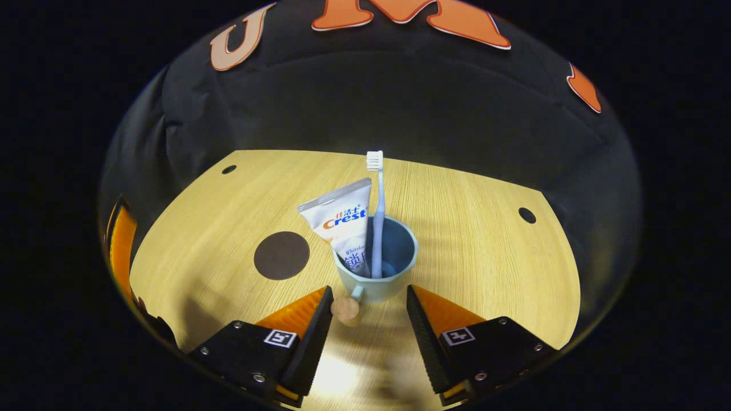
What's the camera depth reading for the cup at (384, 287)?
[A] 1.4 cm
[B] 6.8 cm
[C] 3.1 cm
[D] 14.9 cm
[D] 14.9 cm
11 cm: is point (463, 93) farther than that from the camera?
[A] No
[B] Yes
[B] Yes
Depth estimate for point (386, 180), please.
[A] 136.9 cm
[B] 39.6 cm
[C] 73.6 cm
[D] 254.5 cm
[B] 39.6 cm
